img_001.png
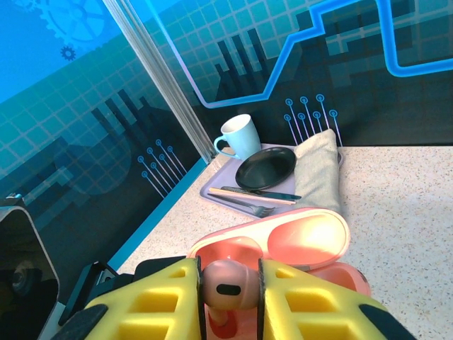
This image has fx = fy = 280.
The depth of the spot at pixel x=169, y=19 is 657 mm.
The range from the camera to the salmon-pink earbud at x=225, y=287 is 80 mm.
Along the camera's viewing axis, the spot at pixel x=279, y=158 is 664 mm out.
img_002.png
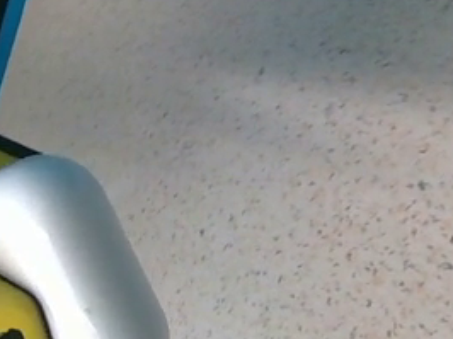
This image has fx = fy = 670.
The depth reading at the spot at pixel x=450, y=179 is 295 mm.
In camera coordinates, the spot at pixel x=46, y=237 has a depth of 142 mm.
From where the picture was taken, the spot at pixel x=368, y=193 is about 328 mm away.
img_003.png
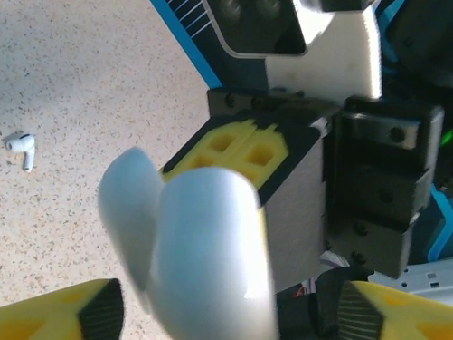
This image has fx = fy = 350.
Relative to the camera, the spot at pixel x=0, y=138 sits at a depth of 297 mm.
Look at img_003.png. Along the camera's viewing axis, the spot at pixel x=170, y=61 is 559 mm out.
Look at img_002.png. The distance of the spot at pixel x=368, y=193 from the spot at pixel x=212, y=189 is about 119 mm.
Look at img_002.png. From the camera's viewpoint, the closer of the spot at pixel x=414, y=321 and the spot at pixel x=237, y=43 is the spot at pixel x=414, y=321.
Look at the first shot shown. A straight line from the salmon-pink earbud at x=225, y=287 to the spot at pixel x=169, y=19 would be 715 mm long.
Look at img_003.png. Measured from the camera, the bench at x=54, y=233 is 301 mm away.
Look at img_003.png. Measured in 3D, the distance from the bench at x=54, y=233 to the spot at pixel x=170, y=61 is 348 mm.
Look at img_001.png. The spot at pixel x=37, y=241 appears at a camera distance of 105 mm.
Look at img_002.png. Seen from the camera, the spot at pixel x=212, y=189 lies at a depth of 417 mm.
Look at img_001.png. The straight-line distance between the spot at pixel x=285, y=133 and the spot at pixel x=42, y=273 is 642 mm.
